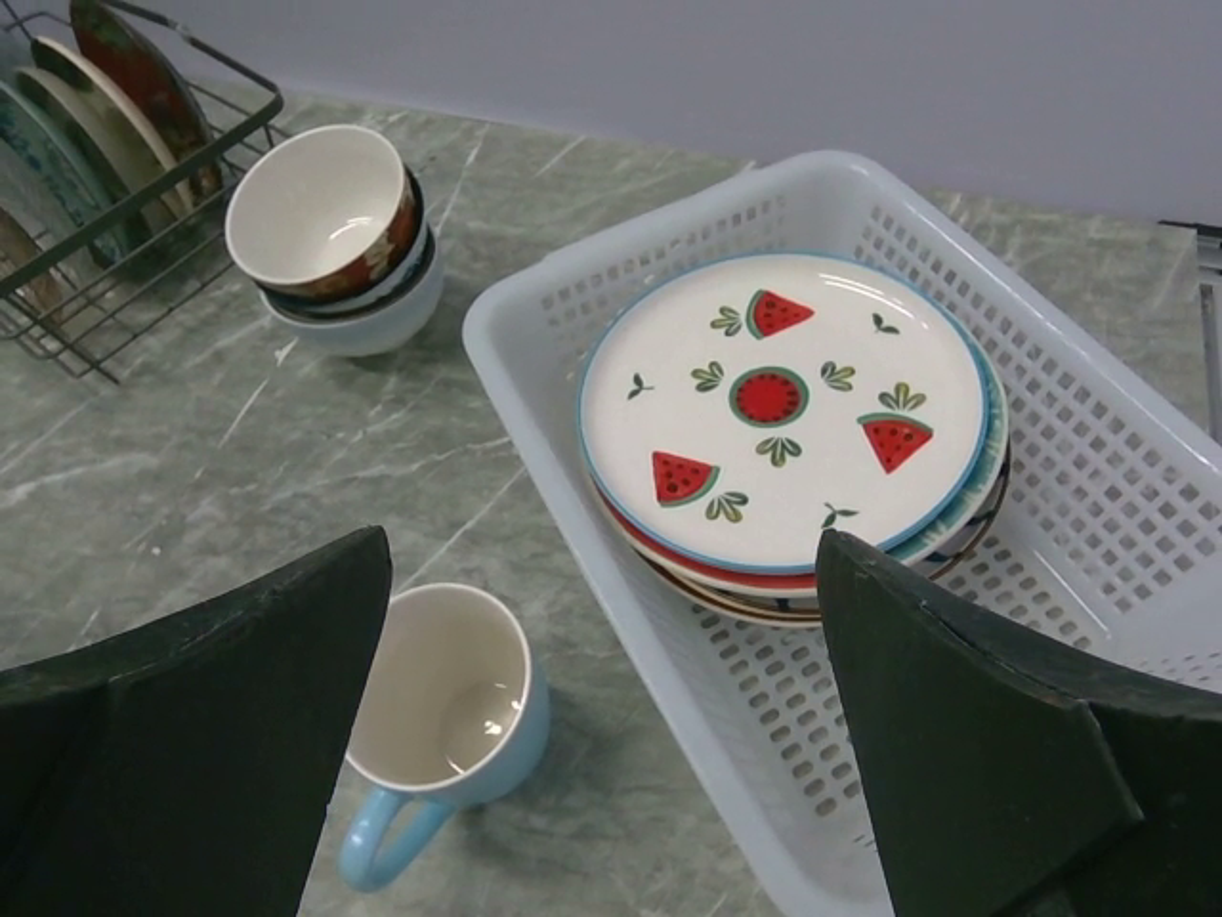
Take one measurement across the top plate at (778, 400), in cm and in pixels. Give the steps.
True size ≈ 20.0 cm
Edges: (590, 466), (970, 357)
Size in pixels = sqrt((970 - 590)^2 + (466 - 357)^2) = 395 px
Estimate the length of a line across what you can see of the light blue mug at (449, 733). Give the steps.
True size ≈ 10.8 cm
Edges: (413, 858), (490, 596)
Size in pixels = sqrt((490 - 413)^2 + (858 - 596)^2) = 273 px
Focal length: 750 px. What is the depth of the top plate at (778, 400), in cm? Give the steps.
Distance = focal length * true size / size in pixels = 750 * 20.0 / 395 = 38.0 cm
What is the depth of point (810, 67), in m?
0.540
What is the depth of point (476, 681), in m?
0.380
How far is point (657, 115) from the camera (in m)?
0.617
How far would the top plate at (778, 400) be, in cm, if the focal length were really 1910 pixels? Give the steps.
Distance = focal length * true size / size in pixels = 1910 * 20.0 / 395 = 96.7 cm
